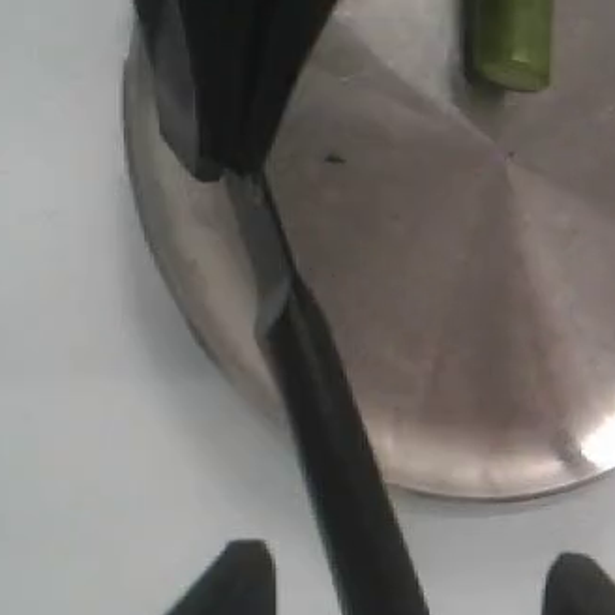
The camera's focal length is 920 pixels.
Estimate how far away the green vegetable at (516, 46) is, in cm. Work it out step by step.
Physical size ≈ 3.1 cm
Opposite edges: (462, 46), (550, 46)
Apparent size = 550 - 462 = 88 px
Distance = focal length × physical size / apparent size = 920 × 3.1 / 88 = 32.4 cm
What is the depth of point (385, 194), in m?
0.319
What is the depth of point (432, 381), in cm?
32.7
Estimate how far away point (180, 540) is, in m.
0.318
